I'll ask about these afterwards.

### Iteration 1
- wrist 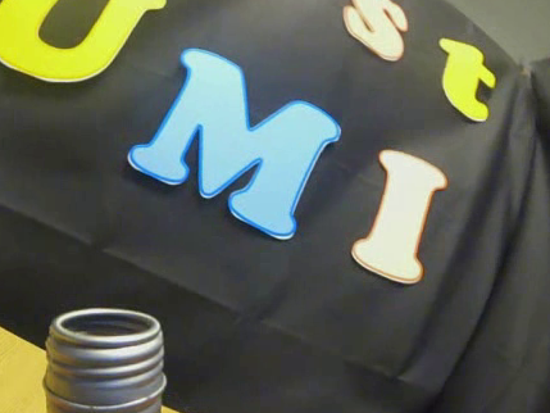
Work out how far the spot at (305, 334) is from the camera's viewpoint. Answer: Its depth is about 76.1 cm.
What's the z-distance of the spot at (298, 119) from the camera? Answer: Somewhere near 78.2 cm.
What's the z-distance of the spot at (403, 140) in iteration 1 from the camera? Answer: I'd estimate 86.3 cm.

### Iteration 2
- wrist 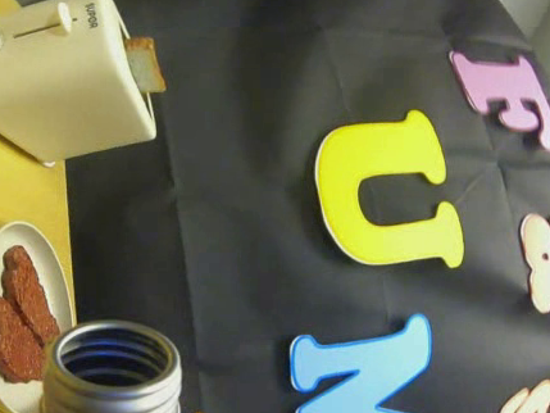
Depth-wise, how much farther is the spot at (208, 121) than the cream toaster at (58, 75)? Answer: Approximately 42.1 cm.

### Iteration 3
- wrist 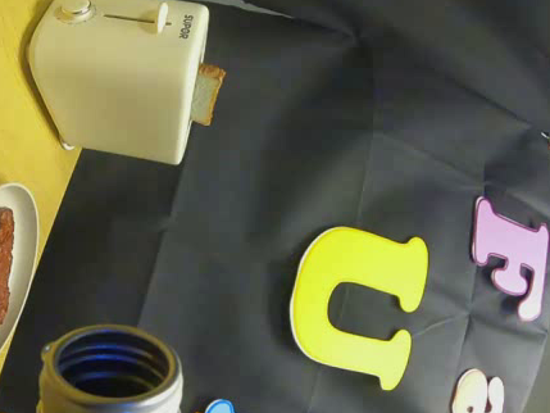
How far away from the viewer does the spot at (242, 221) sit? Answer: That's 75.0 cm.
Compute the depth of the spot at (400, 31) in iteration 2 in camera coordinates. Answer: Somewhere near 91.7 cm.
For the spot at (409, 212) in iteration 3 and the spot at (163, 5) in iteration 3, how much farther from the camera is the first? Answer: Around 54.4 cm deeper.
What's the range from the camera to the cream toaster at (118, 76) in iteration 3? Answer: That's 36.5 cm.
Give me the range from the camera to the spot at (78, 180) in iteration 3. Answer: Its depth is about 66.5 cm.
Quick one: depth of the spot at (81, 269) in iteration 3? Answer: It's roughly 61.7 cm from the lens.
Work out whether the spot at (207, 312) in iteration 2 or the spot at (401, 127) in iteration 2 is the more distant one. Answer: The spot at (401, 127) in iteration 2 is further.
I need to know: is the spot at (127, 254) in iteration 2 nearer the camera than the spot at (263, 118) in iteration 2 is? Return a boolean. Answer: True
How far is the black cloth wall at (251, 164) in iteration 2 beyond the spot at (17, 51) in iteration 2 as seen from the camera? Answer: 43.1 cm behind.
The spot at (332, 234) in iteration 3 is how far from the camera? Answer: The spot at (332, 234) in iteration 3 sits about 80.9 cm away.
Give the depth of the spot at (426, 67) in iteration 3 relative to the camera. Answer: The camera is 104.4 cm from the spot at (426, 67) in iteration 3.
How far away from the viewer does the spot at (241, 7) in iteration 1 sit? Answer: Roughly 77.3 cm from the viewpoint.
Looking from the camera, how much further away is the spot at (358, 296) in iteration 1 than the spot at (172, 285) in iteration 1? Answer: Approximately 10.7 cm.
